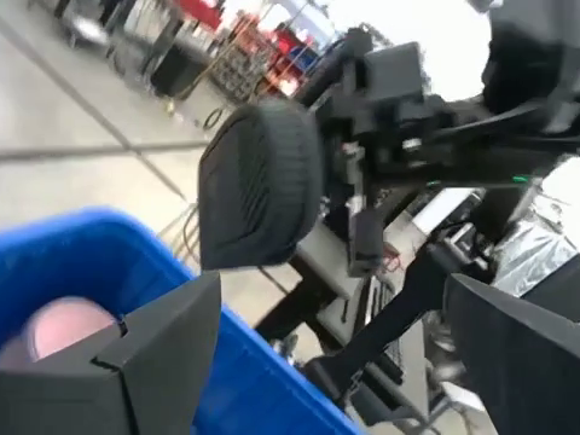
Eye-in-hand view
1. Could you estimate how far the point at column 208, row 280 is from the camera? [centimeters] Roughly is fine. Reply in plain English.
Along the camera's viewing axis, the point at column 208, row 280 is 10 centimeters out.
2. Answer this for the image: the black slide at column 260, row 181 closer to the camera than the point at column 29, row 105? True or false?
true
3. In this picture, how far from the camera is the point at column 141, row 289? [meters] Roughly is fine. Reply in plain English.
Seen from the camera, the point at column 141, row 289 lies at a depth of 0.44 meters.
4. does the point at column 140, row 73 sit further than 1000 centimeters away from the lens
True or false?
false
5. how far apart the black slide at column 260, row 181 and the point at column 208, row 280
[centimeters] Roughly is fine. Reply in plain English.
A string stretched from the black slide at column 260, row 181 to the point at column 208, row 280 would measure 10 centimeters.
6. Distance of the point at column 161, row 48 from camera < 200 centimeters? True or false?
false
